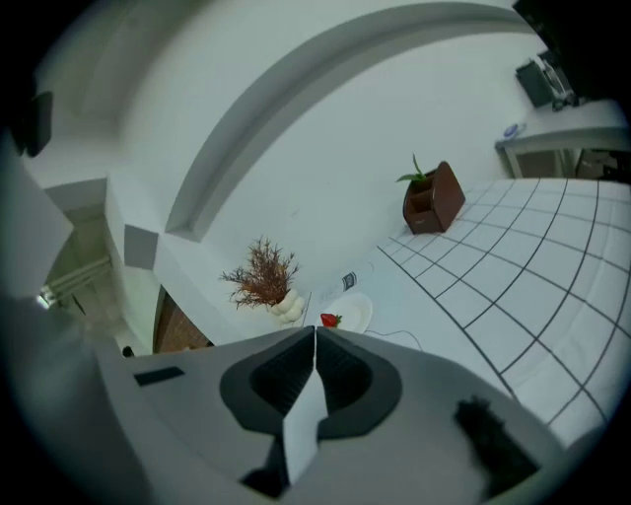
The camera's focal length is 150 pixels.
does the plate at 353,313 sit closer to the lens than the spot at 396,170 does Yes.
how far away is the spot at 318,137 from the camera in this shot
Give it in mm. ~476mm.
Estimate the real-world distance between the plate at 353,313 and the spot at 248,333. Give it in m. ~0.648m.
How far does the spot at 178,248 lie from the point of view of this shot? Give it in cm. ~61.5cm.
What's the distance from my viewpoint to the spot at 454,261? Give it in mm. ~198mm.
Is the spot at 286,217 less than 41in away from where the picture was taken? Yes.
